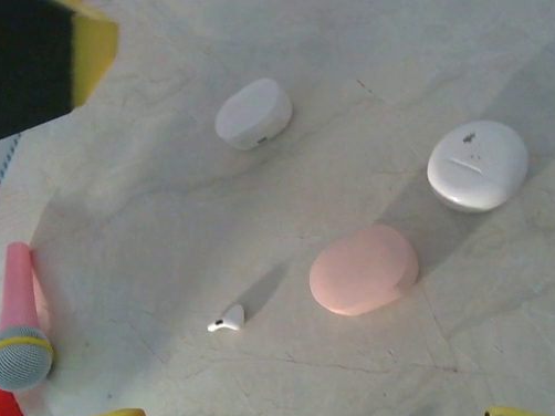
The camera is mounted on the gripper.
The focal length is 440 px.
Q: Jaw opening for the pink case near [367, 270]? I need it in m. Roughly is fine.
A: 0.04 metres
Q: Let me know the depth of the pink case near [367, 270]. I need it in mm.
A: 228 millimetres
